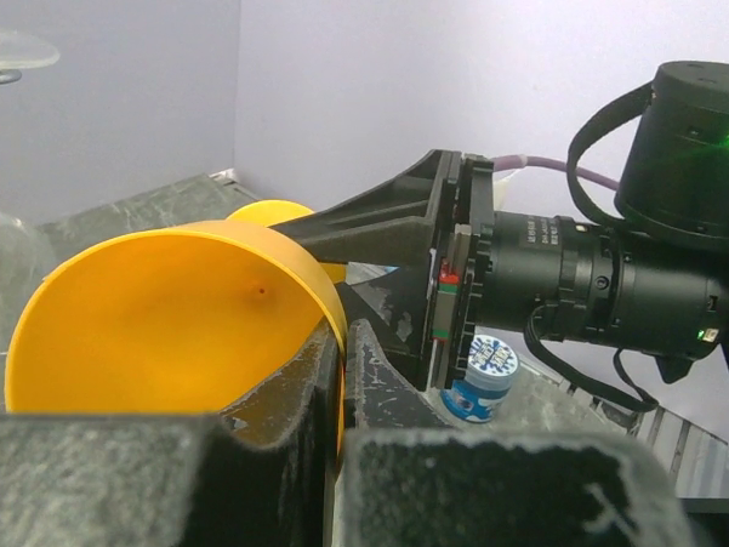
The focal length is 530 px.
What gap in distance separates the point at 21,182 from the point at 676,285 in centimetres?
68.8

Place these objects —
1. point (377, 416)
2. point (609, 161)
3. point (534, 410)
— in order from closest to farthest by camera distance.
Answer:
point (377, 416), point (609, 161), point (534, 410)

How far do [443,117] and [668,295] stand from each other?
460 mm

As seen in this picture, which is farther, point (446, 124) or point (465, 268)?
point (446, 124)

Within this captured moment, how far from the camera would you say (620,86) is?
19.58 inches

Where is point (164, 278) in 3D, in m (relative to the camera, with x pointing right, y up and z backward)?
(-0.061, -0.001, -0.160)

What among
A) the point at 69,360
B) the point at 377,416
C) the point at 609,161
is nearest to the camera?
the point at 377,416

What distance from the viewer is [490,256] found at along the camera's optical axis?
0.722 feet

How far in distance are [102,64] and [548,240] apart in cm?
61.7

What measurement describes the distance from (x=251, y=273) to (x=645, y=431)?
1.844 ft

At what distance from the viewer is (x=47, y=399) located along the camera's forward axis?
0.14 meters

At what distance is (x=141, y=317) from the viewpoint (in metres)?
0.16

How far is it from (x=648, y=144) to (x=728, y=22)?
35.2 centimetres

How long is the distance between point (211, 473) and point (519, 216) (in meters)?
0.22

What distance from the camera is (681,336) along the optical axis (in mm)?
211

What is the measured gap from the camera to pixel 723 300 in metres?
0.20

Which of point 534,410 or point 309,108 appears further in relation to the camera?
point 309,108

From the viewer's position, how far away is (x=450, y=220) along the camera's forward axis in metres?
0.23

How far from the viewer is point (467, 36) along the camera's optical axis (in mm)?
568

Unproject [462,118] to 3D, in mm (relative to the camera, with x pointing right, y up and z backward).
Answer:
(115, 182, -609)

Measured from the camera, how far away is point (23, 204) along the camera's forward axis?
2.095ft

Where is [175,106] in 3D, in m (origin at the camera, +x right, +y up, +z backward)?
(-0.268, 0.238, -0.741)

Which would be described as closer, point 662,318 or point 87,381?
point 87,381
